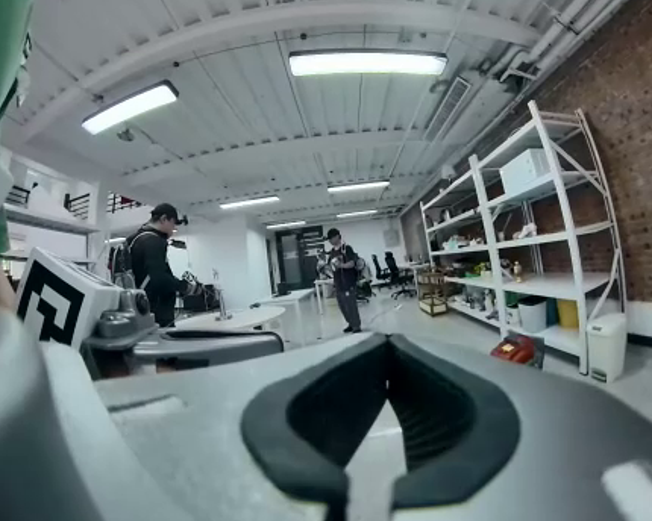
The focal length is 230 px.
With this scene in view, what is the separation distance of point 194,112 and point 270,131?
0.957 meters

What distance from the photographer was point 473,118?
1.976 m

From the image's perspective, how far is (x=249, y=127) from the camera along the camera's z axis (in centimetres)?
266.8

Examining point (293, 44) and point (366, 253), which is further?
point (366, 253)

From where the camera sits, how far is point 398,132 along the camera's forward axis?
9.224 ft

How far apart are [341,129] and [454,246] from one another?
7.479 feet

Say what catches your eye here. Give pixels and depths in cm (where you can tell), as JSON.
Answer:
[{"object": "vacuum cleaner", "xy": [516, 352], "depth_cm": 97.5}, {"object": "shelves", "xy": [540, 244]}]

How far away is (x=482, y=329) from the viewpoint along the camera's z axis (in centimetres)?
230.1

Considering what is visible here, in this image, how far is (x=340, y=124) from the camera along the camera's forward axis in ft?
8.873

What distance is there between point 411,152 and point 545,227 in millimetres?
2642

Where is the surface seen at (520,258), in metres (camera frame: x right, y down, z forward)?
(2.298, 0.055, 2.112)

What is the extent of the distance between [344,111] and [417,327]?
304.3cm

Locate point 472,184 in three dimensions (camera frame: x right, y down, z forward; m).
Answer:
(1.865, -0.970, 2.427)

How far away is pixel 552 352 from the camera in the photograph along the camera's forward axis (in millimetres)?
1295

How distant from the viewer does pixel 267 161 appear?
12.006 ft

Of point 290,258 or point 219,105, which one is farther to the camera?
point 290,258

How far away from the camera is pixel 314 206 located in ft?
18.891

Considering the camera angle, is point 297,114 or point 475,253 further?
point 475,253
